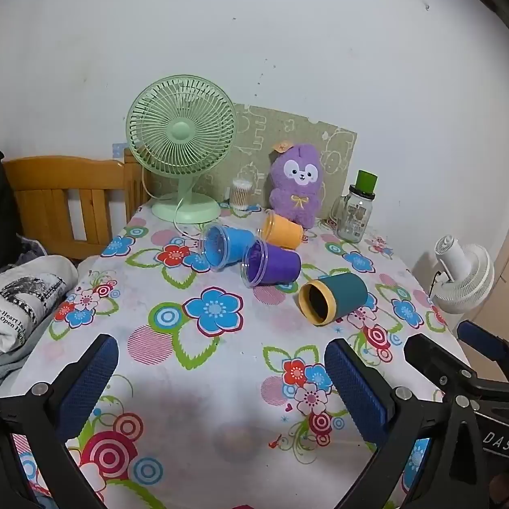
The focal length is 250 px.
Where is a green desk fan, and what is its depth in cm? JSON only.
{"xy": [180, 129], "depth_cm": 40.3}
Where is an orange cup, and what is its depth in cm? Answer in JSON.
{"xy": [279, 232], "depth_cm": 47.6}
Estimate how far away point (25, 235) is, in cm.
75.6
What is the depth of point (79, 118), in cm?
56.8
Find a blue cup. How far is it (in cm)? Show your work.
Pixel: (222, 246)
Opposite edges: (222, 267), (230, 227)
Size in the image = sqrt((230 - 222)^2 + (267 - 227)^2) = 41 px
Real size ≈ 6.8 cm
Distance from the camera = focal length * real size / size in the image = 250 * 6.8 / 41 = 41.5 cm
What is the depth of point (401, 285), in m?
0.454
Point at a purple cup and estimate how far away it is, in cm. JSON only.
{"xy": [268, 264], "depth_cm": 36.0}
